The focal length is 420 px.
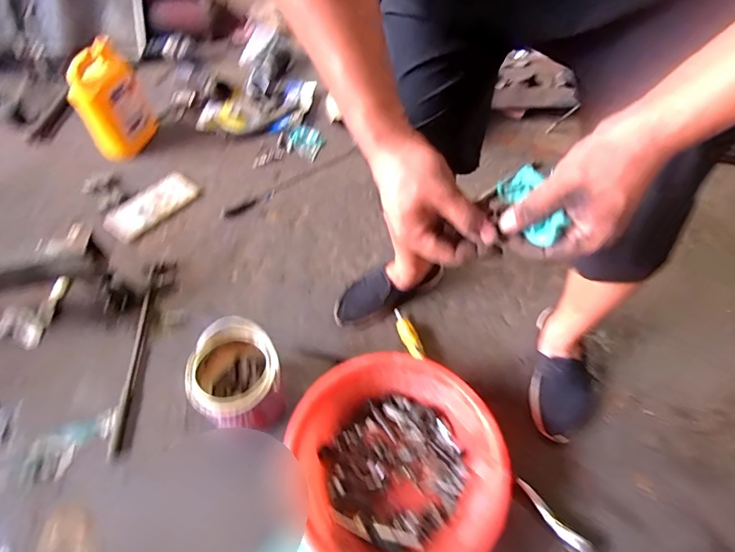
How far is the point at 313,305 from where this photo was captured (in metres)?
1.029

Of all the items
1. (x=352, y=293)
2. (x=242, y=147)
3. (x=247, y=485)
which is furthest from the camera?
(x=242, y=147)

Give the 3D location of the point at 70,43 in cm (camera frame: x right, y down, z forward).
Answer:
(-120.9, -94.6, 172.6)

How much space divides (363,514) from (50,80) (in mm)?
1921

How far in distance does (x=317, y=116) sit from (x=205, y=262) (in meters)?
0.648

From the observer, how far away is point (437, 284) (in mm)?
1032

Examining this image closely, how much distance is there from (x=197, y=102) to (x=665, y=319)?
5.112 feet

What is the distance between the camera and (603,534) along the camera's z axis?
746 mm

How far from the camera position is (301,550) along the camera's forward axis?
2.186 feet

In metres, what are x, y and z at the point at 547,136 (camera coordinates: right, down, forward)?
(0.572, -0.444, 1.347)

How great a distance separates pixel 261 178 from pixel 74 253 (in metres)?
0.560

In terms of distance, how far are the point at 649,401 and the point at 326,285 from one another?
751 mm

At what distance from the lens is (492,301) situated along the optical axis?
1019 millimetres

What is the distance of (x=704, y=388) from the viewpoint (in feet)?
2.927

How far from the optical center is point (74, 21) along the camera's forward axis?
5.656ft

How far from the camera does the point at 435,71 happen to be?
20.08 inches

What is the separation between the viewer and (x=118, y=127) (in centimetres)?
127.6

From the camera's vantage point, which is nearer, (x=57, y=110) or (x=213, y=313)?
(x=213, y=313)

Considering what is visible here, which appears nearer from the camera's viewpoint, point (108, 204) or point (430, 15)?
point (430, 15)

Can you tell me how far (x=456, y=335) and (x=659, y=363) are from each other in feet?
1.435

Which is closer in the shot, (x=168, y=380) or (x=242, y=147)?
(x=168, y=380)

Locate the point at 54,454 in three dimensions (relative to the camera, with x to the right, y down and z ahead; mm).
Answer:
(-608, 348, 826)

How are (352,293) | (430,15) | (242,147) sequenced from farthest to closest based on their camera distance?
(242,147) → (352,293) → (430,15)
